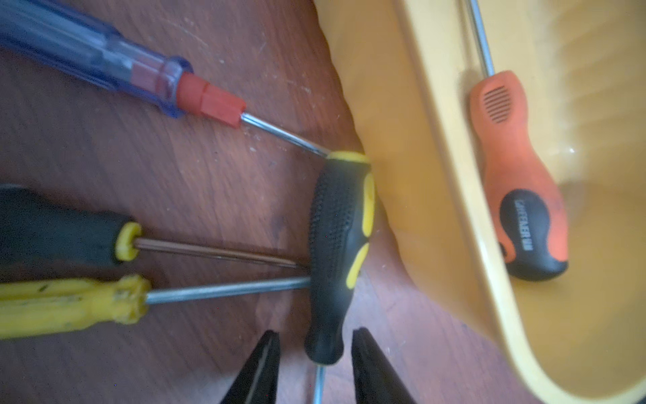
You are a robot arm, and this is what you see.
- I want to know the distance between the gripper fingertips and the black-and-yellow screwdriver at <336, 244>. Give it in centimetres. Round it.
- 4 centimetres
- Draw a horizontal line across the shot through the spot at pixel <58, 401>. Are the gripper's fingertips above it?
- yes
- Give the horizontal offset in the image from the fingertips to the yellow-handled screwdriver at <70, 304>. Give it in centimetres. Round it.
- left by 9 centimetres
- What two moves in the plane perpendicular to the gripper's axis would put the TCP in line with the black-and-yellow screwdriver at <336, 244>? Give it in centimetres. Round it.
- right by 1 centimetre and up by 4 centimetres
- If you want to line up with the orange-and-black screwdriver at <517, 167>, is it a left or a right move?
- right
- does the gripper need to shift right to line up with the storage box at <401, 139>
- yes
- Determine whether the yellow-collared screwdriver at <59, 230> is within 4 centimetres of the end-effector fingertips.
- no
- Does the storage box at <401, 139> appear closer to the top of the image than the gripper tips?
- yes
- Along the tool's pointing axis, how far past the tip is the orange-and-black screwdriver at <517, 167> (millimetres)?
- 46 millimetres
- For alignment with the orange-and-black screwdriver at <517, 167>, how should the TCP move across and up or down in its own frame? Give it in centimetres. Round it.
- right by 10 centimetres, up by 5 centimetres
